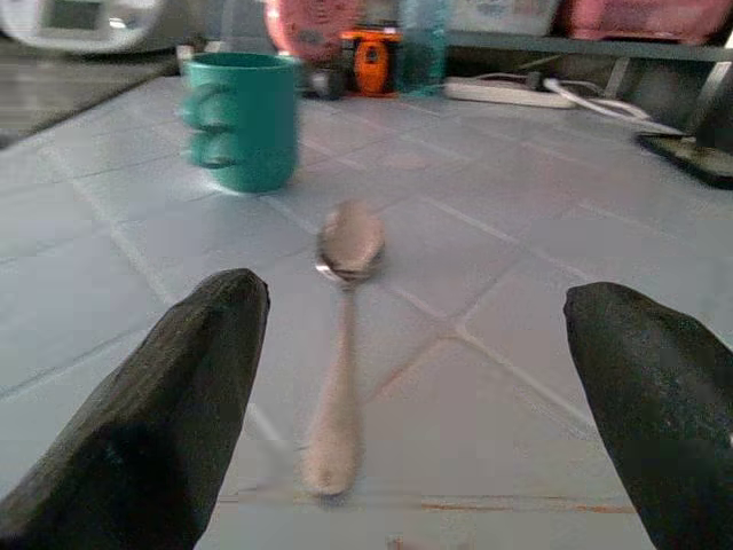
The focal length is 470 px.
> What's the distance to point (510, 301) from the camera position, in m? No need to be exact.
0.25m
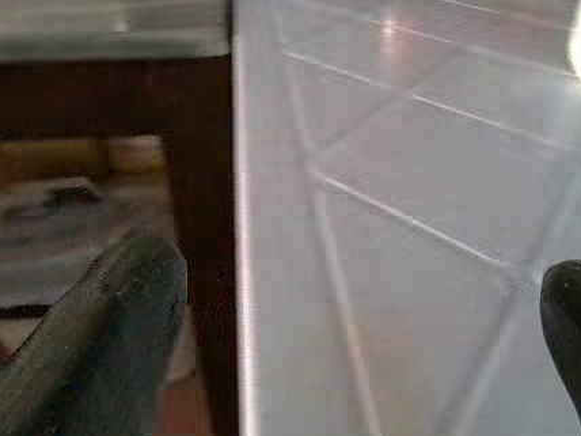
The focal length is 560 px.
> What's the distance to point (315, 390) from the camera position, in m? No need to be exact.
0.15m
